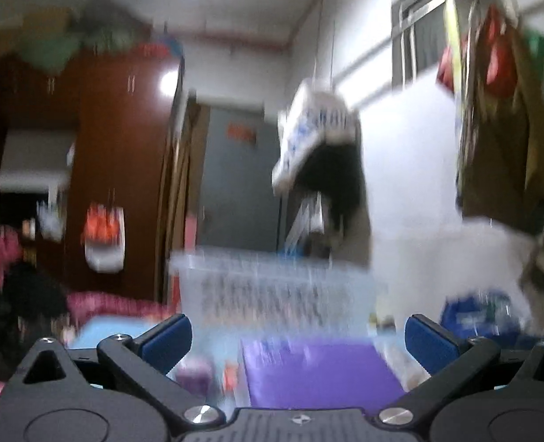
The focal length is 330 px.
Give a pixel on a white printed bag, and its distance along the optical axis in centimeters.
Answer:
(316, 127), 151.1 centimeters

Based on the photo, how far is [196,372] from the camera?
28.3 cm

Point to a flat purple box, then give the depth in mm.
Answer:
(320, 371), 223 mm

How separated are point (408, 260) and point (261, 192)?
1.93 metres

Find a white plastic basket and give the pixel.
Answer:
(272, 287)

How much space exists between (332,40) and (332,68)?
282 millimetres

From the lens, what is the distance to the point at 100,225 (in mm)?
2244

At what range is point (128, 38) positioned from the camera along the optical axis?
2354 mm

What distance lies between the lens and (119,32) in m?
2.32

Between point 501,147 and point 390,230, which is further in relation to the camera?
point 390,230

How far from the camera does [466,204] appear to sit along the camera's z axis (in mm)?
680

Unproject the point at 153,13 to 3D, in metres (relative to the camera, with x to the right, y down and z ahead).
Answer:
(-1.276, -2.176, 2.790)

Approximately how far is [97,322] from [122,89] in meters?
2.45

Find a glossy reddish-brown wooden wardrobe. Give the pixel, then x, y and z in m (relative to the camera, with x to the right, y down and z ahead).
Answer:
(121, 141), at (-1.187, -0.637, 2.359)

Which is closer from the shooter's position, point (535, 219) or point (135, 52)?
point (535, 219)

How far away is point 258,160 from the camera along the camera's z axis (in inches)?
117.21

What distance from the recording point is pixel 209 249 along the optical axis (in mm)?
2826

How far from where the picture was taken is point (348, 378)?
0.22 m

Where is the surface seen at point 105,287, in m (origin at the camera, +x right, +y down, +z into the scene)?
(-1.296, 0.488, 2.290)

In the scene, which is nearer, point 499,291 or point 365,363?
point 365,363

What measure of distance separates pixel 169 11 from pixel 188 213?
84.48 inches
